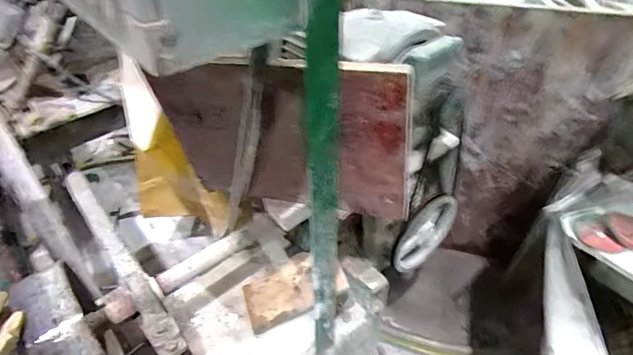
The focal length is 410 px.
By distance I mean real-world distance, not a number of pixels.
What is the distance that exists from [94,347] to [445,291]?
114.7 centimetres

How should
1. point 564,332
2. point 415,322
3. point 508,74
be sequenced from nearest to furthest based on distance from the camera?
point 564,332, point 508,74, point 415,322

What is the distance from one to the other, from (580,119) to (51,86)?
1352 millimetres

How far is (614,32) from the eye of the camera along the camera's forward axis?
86.1cm

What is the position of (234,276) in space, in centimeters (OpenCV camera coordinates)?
(-20.6, 24.8, 102.2)

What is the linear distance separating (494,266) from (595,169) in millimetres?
792

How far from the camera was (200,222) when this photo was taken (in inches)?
66.51

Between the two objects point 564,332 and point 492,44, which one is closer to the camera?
point 564,332

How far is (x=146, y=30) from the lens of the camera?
31.6 centimetres

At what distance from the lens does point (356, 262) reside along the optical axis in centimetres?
96.3

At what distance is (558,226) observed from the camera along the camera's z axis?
75.6cm

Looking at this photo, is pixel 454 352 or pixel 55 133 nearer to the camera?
pixel 55 133

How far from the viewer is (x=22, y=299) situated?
62.2 cm

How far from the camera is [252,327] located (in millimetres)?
944

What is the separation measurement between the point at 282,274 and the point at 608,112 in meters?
0.88

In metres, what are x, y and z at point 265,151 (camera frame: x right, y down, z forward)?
(-0.084, -0.043, 0.672)

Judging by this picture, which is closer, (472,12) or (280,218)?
(280,218)

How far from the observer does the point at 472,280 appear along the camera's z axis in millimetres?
1478

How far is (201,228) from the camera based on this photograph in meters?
1.68

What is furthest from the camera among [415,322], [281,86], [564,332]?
[415,322]

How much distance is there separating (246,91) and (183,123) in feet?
0.57

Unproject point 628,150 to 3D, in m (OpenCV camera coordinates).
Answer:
(0.627, -0.055, 0.823)

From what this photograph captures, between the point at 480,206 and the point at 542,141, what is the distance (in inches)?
13.53
